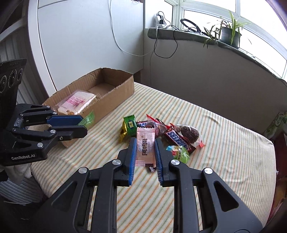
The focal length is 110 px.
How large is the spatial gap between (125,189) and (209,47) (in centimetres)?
69.1

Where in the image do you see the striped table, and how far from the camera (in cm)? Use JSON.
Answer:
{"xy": [224, 152], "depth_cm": 19.5}

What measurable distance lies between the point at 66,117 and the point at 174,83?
69.6 centimetres

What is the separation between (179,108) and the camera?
0.981 feet

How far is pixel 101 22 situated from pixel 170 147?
55.2 centimetres

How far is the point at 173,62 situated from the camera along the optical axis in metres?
0.627

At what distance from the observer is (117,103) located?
0.290 meters

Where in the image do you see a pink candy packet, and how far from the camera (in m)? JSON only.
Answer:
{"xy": [145, 146], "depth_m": 0.122}

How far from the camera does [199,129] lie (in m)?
0.245

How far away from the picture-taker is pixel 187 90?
687 millimetres

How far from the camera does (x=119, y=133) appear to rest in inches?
9.46

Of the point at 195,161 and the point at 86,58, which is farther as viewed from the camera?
the point at 86,58

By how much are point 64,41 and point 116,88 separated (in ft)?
1.024

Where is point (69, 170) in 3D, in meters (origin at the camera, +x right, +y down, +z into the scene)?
(-0.151, 0.116, 0.165)

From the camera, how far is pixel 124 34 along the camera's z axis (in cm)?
49.7

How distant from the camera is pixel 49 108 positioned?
0.426 feet

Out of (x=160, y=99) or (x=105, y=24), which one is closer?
(x=160, y=99)

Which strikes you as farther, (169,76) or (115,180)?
(169,76)

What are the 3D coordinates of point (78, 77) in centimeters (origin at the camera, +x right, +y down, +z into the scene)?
(-28.5, -15.5, 40.4)
